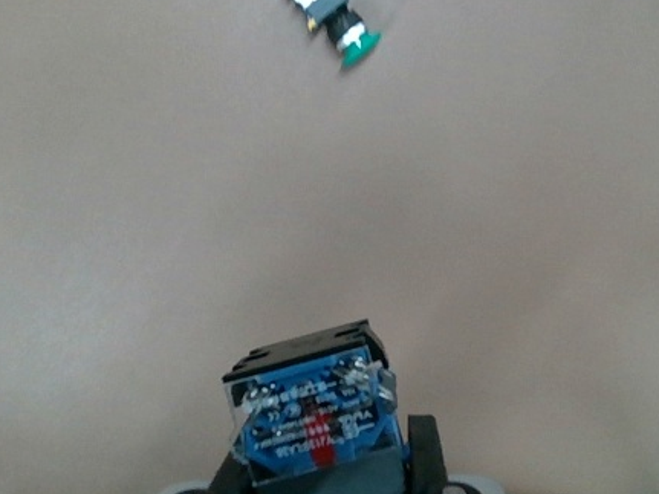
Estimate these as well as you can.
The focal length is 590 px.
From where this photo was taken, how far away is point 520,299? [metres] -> 0.538 m
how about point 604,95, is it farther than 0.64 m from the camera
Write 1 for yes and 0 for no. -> 0
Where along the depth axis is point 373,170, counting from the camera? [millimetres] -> 501 mm
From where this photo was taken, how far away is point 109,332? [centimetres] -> 53.6 cm
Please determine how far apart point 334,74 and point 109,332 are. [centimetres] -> 29.7 cm
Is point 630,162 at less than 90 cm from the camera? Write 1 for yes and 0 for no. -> 1
